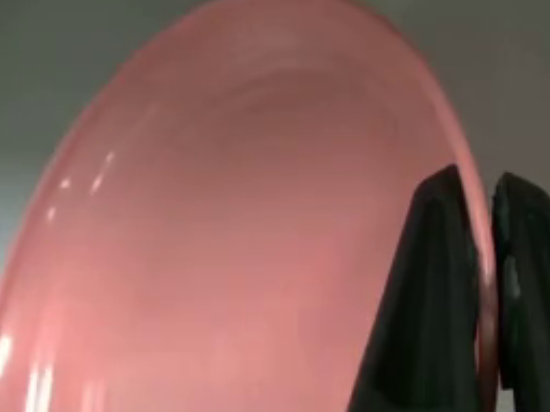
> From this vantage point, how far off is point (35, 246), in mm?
202
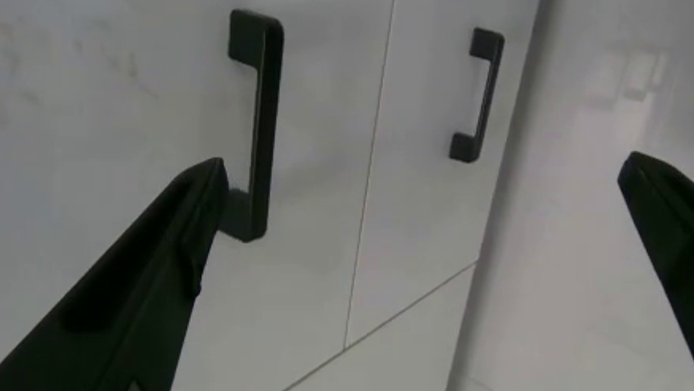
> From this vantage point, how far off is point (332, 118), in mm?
263
